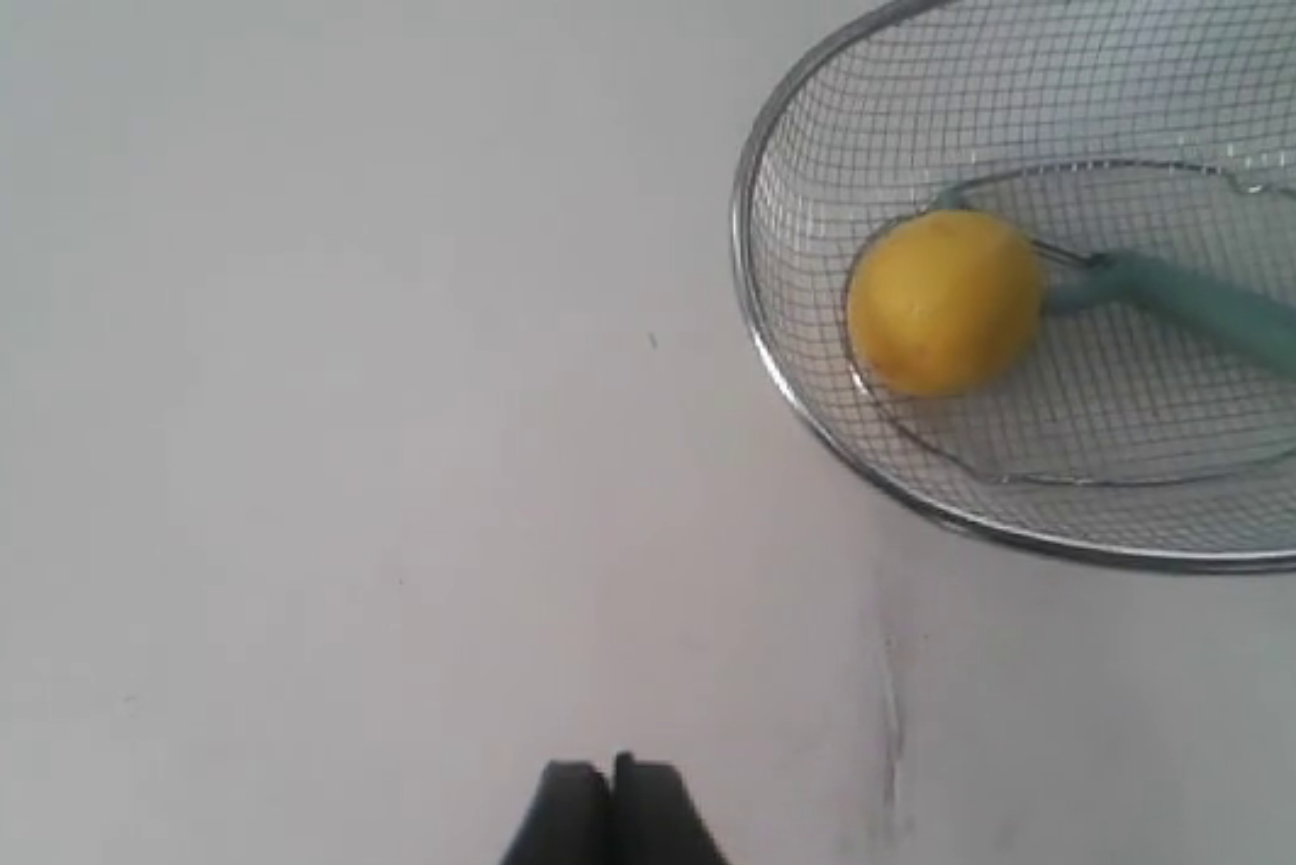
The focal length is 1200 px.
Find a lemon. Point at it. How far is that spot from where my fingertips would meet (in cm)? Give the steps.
Where the fingertips would meet: at (609, 850), depth: about 12.0 cm
Lemon: at (946, 291), depth: about 36.0 cm
Forward = object depth - fingertip depth = 36.0 - 12.0 = 24.0 cm
Right of the fingertips: about 10.4 cm
Down from the fingertips: about -10.3 cm
Straight-line distance = sqrt(forward^2 + right^2 + down^2) = sqrt(24.0^2 + 10.4^2 + (-10.3)^2) = 28.1 cm
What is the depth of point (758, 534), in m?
0.401
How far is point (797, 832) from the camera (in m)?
0.370
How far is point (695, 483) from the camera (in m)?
0.404
